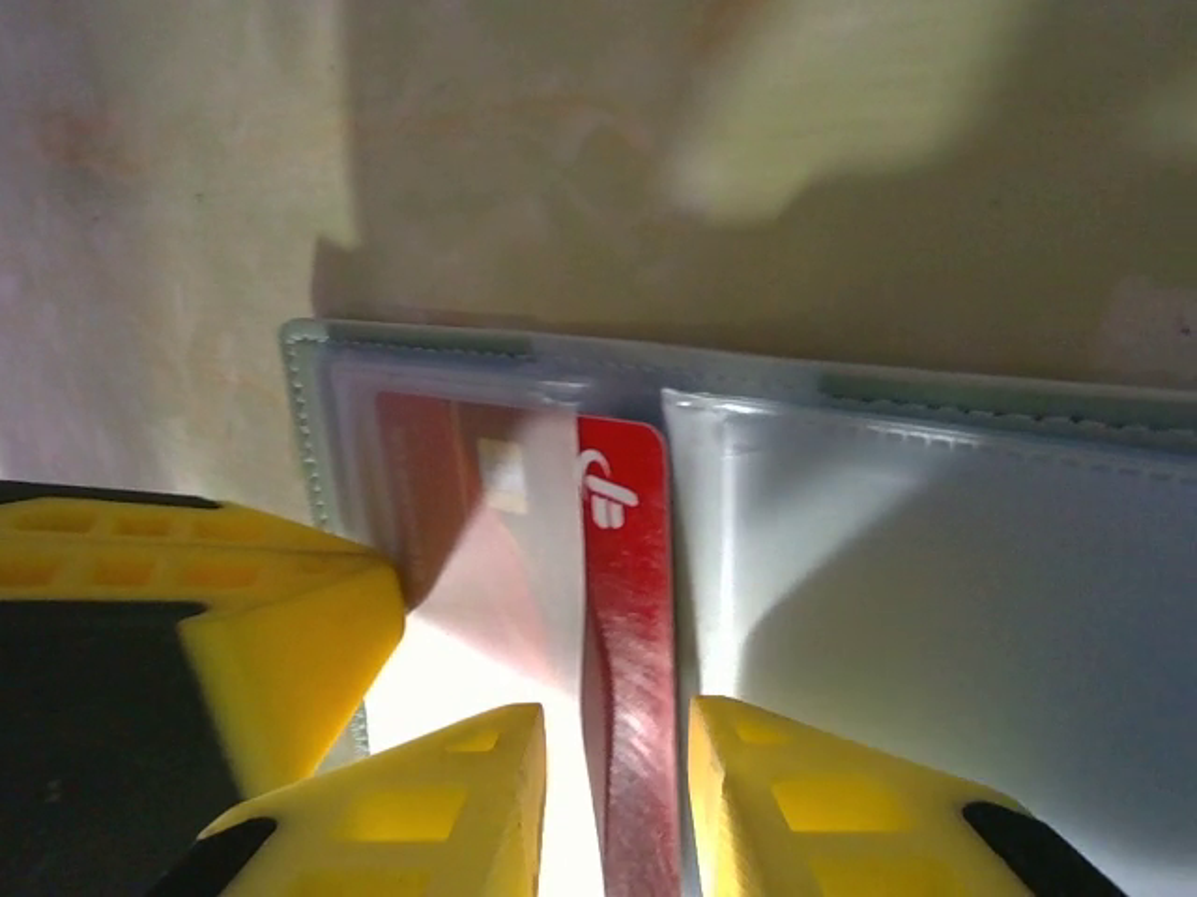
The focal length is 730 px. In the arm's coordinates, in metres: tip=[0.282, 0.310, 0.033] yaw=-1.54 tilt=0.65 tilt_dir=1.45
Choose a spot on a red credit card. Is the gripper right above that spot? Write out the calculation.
Red credit card: at (623, 542)
Going straight down, the gripper lands at: (665, 688)
Gap right in the picture ≈ -0.006 m
Gap up in the picture ≈ 0.020 m
Picture right, in the arm's axes = (cos(yaw), sin(yaw)) = (cos(-1.54), sin(-1.54)) = (0.031, -1.000)
Picture up, in the arm's axes = (-sin(yaw), cos(yaw)) = (1.000, 0.031)
Move = gap right × picture right + gap up × picture up = -0.006 × (0.031, -1.000) + 0.020 × (1.000, 0.031) = (0.020, 0.007) m
New position = tip + move = (0.282, 0.310) + (0.020, 0.007) = (0.302, 0.317) m
Length of the move = √(0.020² + 0.007²) = 0.021 m
Lined up (within 0.02 m)? 0.021 ≥ 0.02, so no
